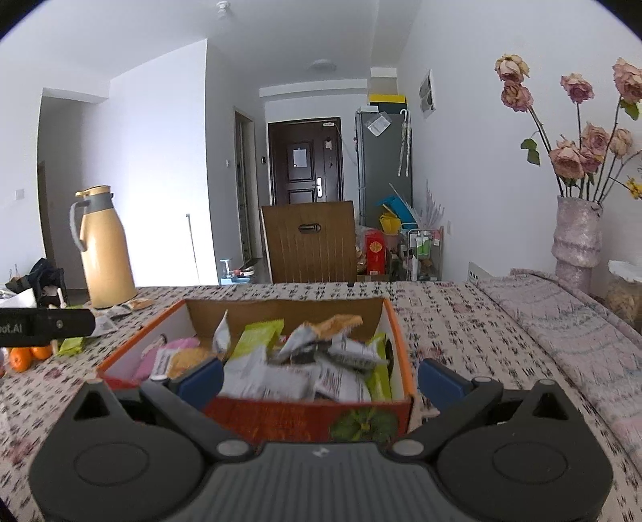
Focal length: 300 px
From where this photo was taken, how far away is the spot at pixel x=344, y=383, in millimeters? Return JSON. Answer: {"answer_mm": 270}
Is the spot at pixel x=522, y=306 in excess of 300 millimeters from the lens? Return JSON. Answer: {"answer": true}
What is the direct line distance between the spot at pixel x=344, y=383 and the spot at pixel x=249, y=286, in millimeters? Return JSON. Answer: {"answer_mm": 509}
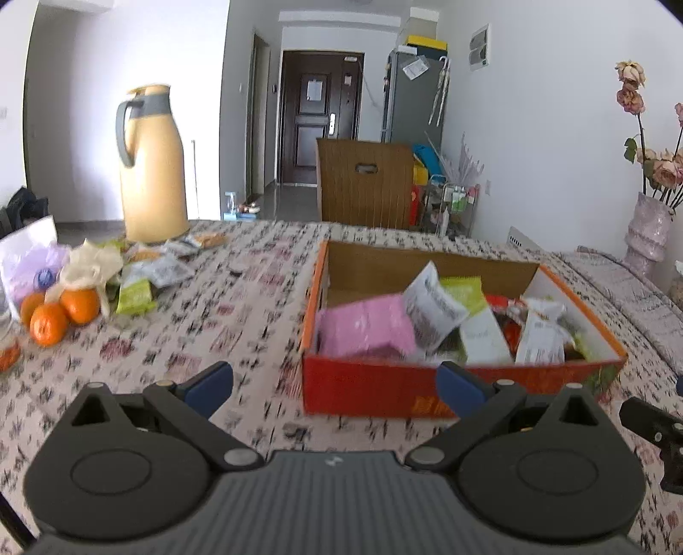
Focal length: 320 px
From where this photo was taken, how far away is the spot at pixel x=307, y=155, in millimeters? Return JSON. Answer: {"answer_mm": 4406}
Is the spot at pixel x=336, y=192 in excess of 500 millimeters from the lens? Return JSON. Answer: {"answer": true}
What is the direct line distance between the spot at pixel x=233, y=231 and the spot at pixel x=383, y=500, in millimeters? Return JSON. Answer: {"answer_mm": 630}
